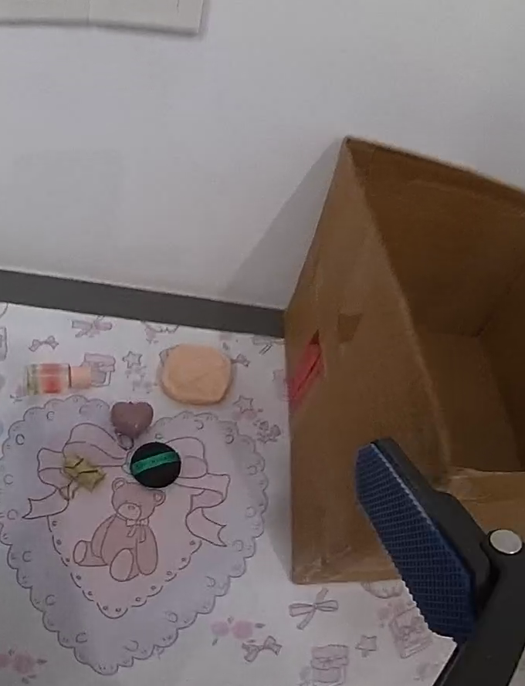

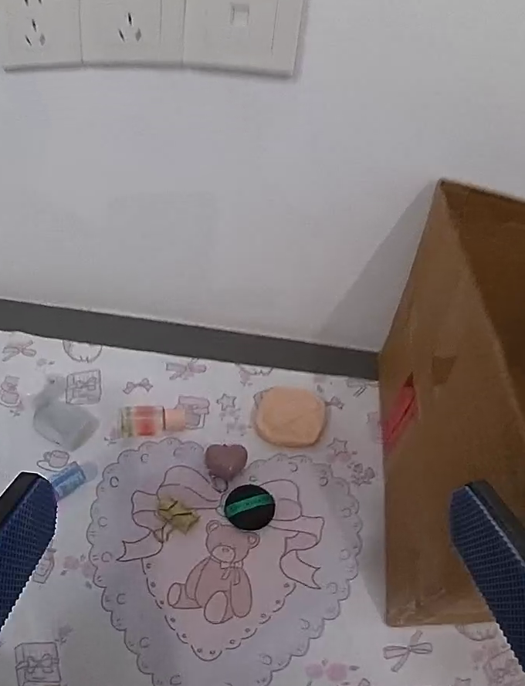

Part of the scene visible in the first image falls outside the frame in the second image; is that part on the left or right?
right
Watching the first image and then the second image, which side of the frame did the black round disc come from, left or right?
left
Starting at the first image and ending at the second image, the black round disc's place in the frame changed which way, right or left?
right
